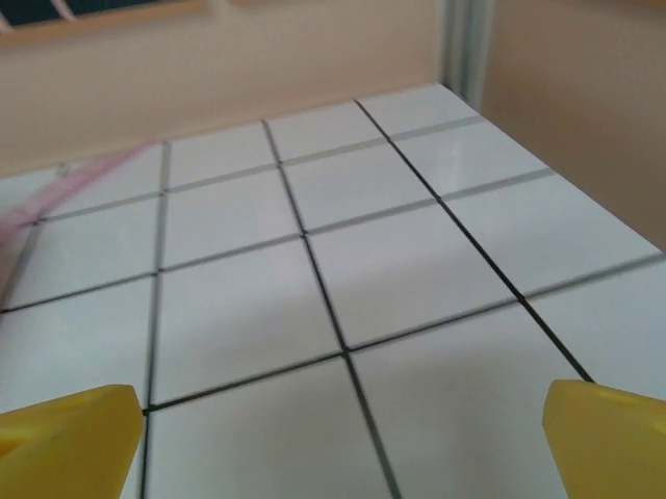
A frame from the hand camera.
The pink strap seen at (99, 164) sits 15.4 in from the camera.
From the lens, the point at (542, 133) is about 14.4 in away.
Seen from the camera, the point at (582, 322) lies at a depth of 8.2 in.
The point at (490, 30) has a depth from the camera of 16.6 in.
